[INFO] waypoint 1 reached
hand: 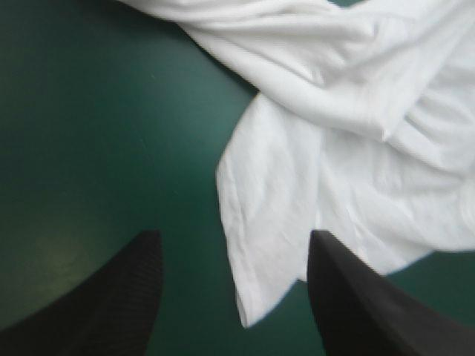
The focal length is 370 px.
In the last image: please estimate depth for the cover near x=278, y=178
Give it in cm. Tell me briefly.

Estimated at 30.4 centimetres.

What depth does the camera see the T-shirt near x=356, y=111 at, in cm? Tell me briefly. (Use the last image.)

The camera is 29.5 centimetres from the T-shirt near x=356, y=111.

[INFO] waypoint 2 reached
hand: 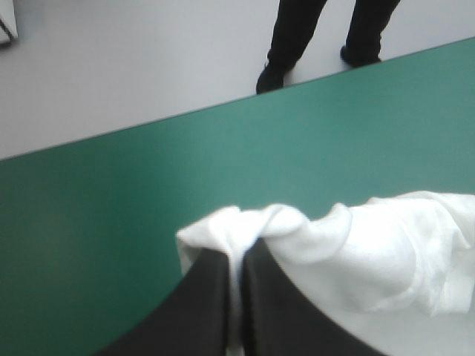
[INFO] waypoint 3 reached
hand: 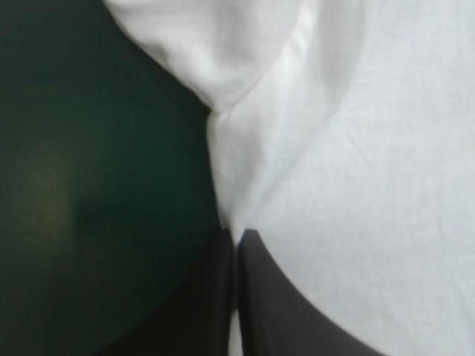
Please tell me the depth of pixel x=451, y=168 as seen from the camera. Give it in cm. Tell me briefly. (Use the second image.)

About 46.5 centimetres.

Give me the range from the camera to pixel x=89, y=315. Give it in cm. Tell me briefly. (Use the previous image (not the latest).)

Roughly 40.4 centimetres from the viewpoint.

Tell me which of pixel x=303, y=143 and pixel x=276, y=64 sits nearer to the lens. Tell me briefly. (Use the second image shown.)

Looks like pixel x=303, y=143.

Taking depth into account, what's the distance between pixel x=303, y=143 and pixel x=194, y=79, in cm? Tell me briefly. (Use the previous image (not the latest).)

Somewhere around 103.2 centimetres.

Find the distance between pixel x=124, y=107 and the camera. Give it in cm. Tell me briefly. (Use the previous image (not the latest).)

Estimated at 141.0 centimetres.

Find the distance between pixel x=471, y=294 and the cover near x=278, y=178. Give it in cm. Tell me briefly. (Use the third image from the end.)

I'd say 19.8 centimetres.

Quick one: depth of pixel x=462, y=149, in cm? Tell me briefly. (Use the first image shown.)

I'd estimate 30.8 centimetres.

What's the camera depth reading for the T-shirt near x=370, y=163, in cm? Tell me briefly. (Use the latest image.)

That's 12.3 centimetres.

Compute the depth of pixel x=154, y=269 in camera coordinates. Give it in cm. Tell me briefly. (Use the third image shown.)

Roughly 12.9 centimetres.

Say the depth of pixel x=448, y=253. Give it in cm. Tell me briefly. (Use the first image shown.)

It's about 31.6 centimetres away.

